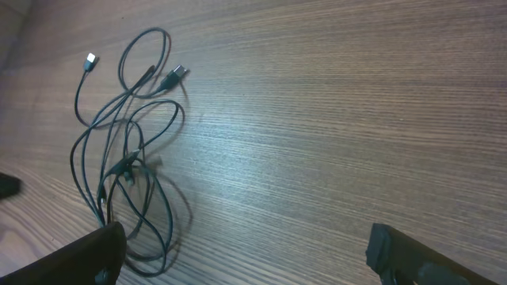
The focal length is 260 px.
| up/down move to align with the small plug at [171, 80] (tool frame) (centimetres; count down as positive) | -0.2 |
| lateral move to align with the small plug at [171, 80] (centimetres; count right as positive) | -11.2 |
| fingers to the small plug at [171, 80] forward along the approach axis (centimetres) | 28.5 |
